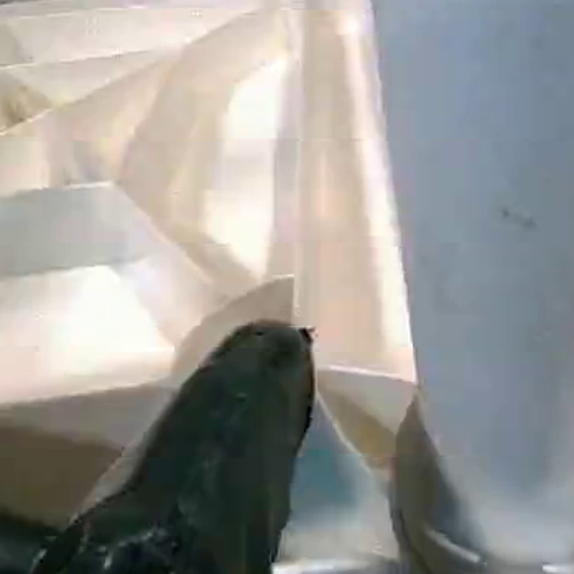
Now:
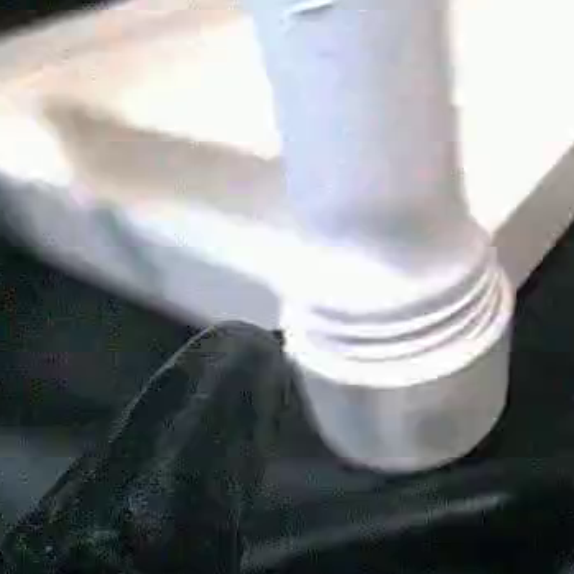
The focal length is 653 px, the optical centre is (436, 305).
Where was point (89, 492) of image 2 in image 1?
on the gripper
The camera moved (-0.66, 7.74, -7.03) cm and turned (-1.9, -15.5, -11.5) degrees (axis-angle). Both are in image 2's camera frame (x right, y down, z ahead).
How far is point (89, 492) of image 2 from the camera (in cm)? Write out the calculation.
Match in image 1: it moves with the camera, so can't triangulate
Estimated depth ≈ 6.3 cm
